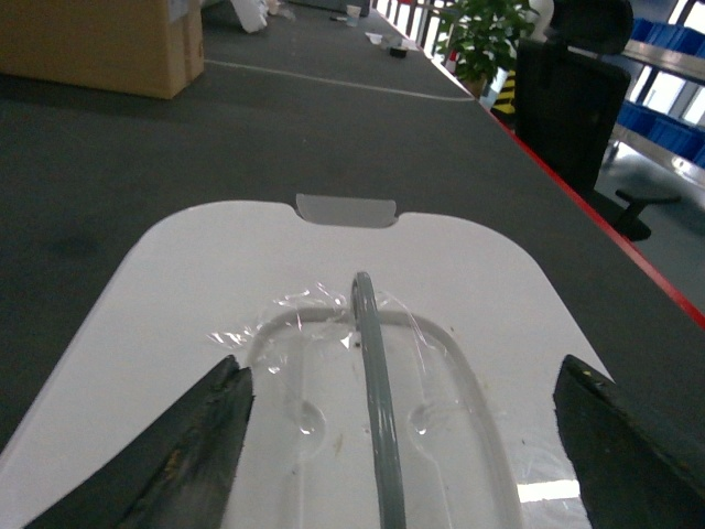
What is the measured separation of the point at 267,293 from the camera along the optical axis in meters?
0.21

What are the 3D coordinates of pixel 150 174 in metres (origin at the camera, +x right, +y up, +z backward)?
(-0.302, 0.143, -0.626)

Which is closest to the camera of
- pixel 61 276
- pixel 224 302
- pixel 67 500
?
pixel 67 500

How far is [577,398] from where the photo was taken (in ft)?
0.29

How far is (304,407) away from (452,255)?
0.13m

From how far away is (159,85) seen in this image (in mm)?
848

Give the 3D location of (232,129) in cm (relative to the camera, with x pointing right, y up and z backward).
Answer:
(-23.9, 26.8, -81.1)

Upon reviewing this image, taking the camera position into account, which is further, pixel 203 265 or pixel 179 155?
pixel 179 155

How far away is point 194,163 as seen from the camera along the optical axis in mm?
677

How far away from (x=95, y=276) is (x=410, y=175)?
0.53 meters

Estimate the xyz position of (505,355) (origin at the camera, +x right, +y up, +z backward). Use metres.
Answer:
(0.064, -0.036, -0.200)

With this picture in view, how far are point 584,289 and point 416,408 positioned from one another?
489 mm

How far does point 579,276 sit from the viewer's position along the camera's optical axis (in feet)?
1.98

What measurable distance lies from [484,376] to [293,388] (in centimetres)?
8.0

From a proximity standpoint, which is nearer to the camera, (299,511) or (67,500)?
(67,500)

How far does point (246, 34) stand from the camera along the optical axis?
58.59 inches

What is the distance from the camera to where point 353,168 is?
77.1 centimetres

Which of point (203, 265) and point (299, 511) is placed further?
point (203, 265)

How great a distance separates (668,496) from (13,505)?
16.0cm

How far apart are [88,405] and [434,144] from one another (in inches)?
34.39

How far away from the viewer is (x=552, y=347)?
0.21m

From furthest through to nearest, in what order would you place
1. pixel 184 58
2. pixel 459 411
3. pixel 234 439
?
pixel 184 58 > pixel 459 411 > pixel 234 439

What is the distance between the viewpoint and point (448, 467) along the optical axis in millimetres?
152
